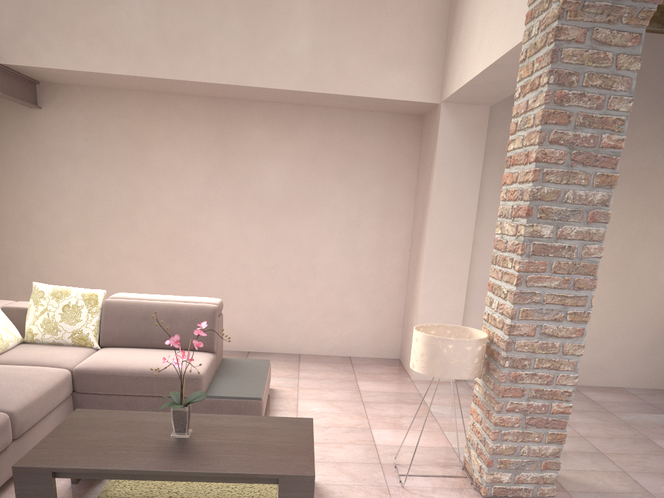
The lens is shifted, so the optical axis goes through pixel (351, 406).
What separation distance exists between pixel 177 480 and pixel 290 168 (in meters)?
3.79

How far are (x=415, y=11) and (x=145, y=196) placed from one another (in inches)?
107

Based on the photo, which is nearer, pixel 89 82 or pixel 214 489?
pixel 214 489

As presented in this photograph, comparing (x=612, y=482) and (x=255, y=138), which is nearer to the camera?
(x=612, y=482)

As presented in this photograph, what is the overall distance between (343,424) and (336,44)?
2876 millimetres

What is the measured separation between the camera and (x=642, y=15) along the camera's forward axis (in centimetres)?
243

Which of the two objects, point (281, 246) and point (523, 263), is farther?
point (281, 246)

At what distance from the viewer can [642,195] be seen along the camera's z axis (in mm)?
4957

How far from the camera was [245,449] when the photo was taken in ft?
8.68

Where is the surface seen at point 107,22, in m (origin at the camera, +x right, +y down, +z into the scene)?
(-1.77, -2.79, 4.27)

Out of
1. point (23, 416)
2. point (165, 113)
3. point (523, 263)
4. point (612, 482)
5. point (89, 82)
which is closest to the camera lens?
point (523, 263)

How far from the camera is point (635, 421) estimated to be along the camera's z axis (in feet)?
15.0

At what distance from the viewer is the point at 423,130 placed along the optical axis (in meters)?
5.20

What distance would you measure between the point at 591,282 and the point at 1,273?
16.8ft

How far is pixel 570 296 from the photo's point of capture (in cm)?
280

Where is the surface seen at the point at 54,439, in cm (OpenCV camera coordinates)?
(-131, 15, 259)

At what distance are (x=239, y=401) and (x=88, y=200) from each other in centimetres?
291

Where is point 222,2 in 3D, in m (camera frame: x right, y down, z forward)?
(-0.95, -2.94, 4.29)

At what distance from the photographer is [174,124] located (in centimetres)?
513

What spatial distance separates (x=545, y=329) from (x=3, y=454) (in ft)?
8.70

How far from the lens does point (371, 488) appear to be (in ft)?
10.3

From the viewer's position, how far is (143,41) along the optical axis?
4330 mm

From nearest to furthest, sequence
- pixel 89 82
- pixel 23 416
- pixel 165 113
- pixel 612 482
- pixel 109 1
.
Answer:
pixel 23 416, pixel 612 482, pixel 109 1, pixel 89 82, pixel 165 113
